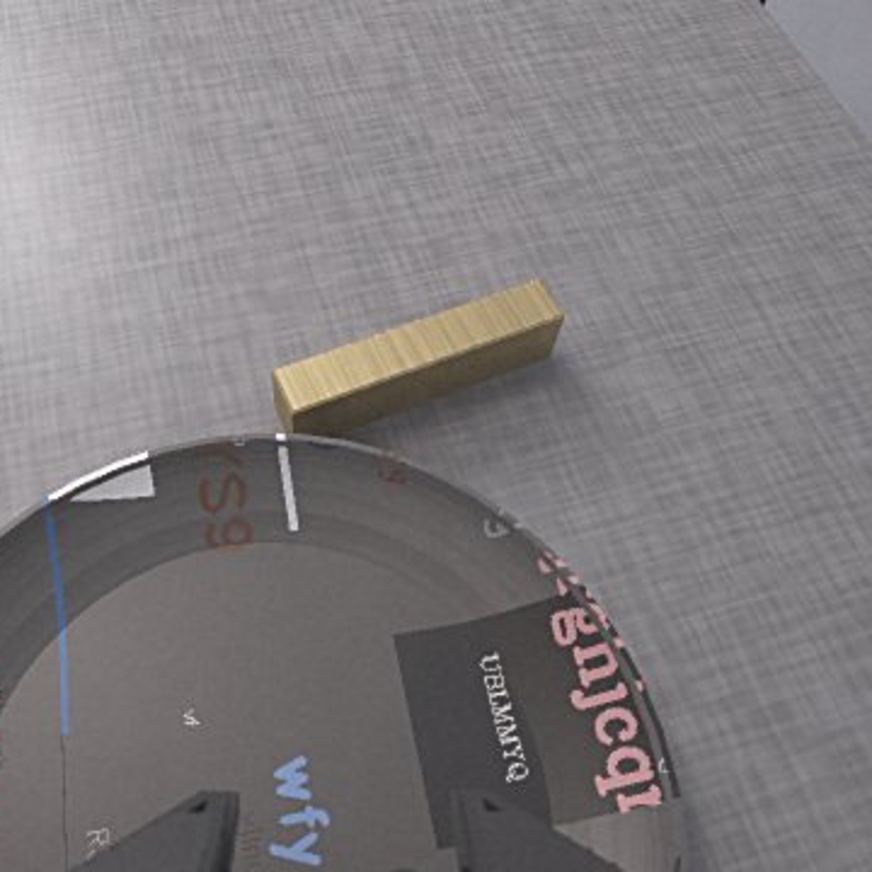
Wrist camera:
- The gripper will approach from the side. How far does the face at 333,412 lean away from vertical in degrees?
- About 1°
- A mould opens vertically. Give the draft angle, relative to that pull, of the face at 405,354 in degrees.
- About 89°
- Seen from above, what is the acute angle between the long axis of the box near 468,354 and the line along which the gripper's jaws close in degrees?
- About 23°
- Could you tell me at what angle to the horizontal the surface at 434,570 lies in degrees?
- About 22°
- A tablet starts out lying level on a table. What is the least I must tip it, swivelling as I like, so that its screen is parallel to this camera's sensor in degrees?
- About 30°
